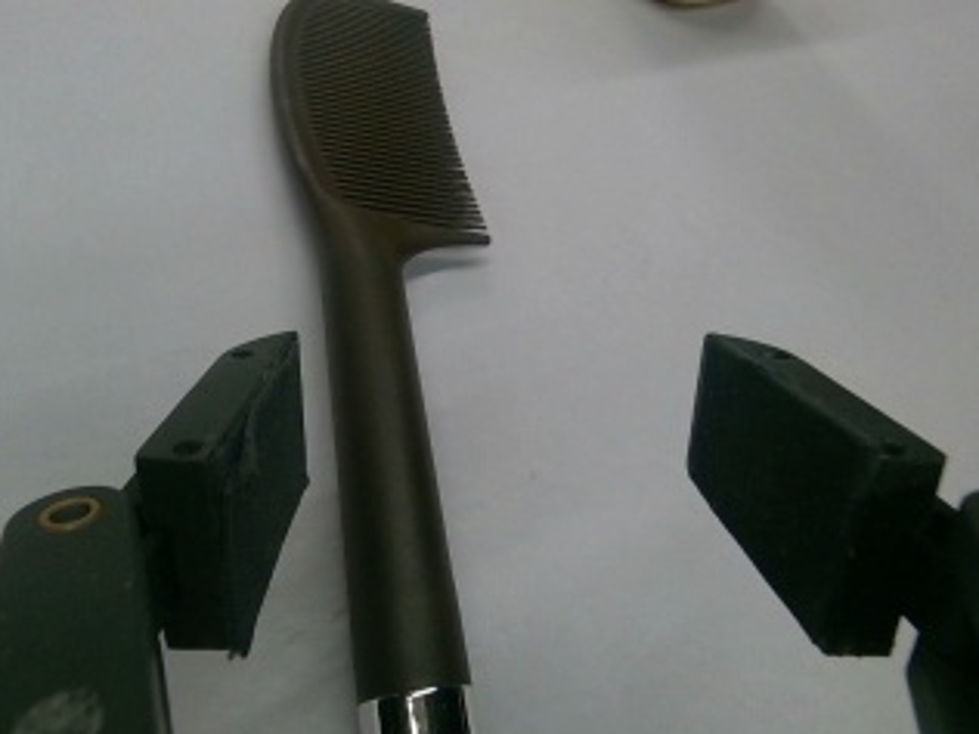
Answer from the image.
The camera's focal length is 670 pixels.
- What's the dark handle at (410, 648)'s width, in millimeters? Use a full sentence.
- To grasp the dark handle at (410, 648), the gripper must open about 18 mm.
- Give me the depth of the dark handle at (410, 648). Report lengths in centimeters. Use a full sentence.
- The dark handle at (410, 648) lies at roughly 11.0 cm from the camera.
